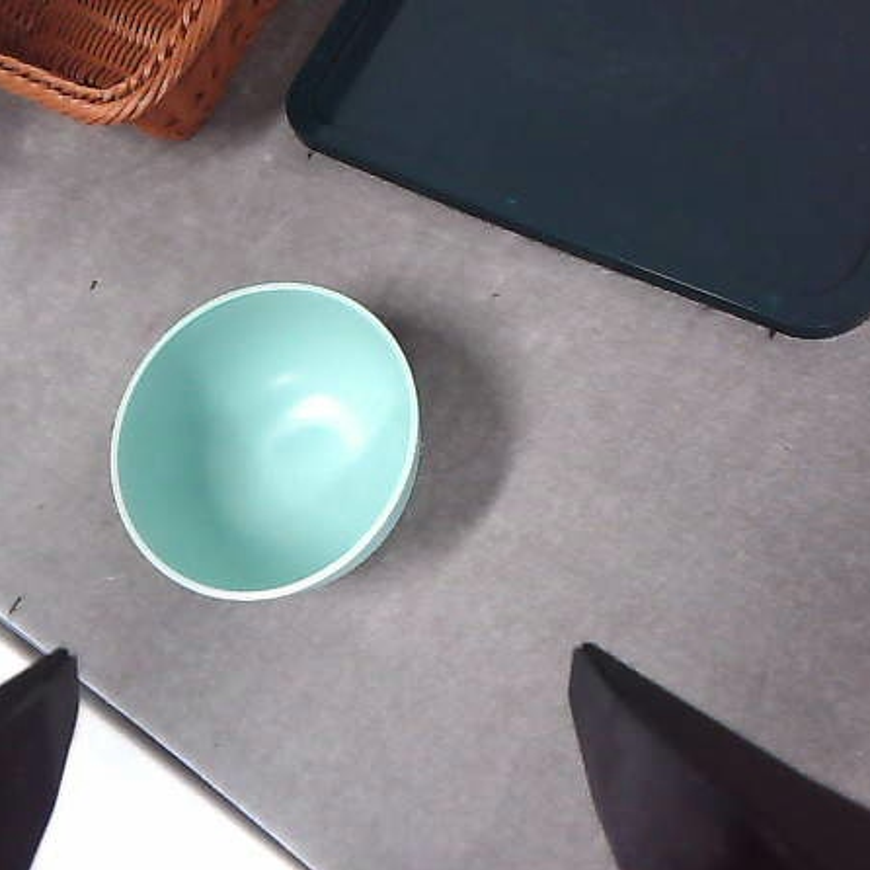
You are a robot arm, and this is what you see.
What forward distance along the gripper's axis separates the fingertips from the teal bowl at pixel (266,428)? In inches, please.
9.9 inches
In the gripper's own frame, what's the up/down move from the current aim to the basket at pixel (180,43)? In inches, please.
4.1 inches up
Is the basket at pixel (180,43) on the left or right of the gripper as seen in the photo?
left
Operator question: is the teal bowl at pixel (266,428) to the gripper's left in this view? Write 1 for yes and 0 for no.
1
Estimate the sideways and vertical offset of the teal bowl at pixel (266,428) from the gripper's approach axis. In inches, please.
1.0 inches left; 1.9 inches down
